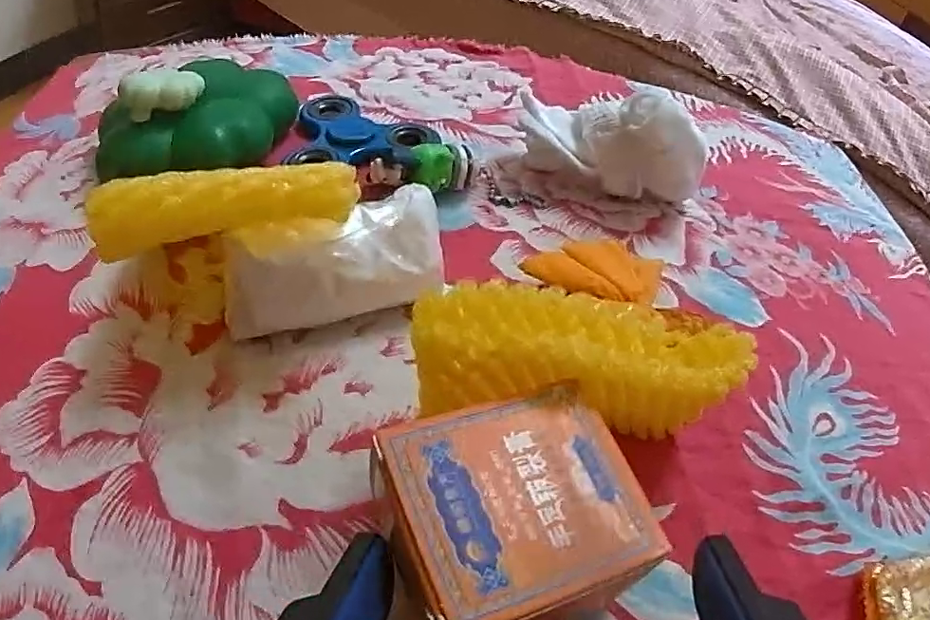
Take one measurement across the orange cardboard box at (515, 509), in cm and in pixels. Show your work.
Physical span ~ 4.5 cm
Endpoints: (475, 407), (559, 617)
Span in the image = sqrt((559 - 475)**2 + (617 - 407)**2) = 226 px
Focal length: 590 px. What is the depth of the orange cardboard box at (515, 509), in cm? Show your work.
Depth = focal length * physical span / span in the image = 590 * 4.5 / 226 = 11.7 cm
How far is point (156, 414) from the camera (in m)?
0.14
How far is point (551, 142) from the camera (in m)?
0.23
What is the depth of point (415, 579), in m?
0.10
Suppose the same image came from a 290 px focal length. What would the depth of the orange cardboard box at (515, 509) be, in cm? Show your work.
Depth = focal length * physical span / span in the image = 290 * 4.5 / 226 = 5.8 cm
